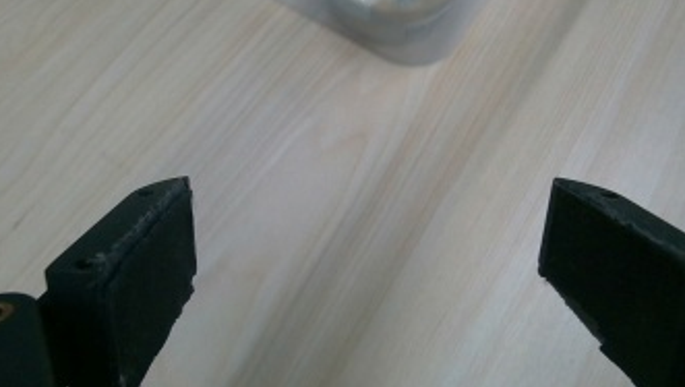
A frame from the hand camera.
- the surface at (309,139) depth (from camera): 0.218 m.
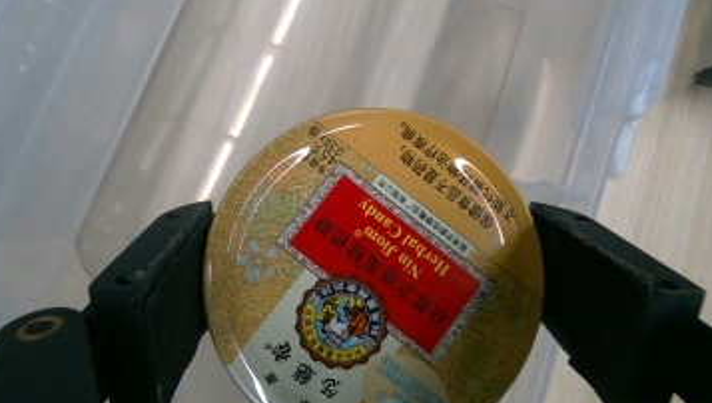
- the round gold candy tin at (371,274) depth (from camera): 0.083 m.
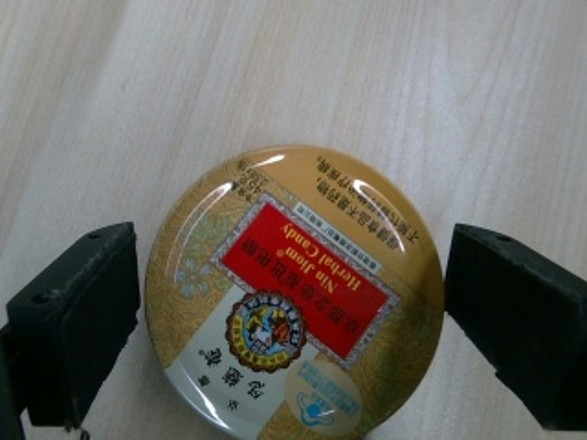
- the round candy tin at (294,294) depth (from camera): 0.094 m.
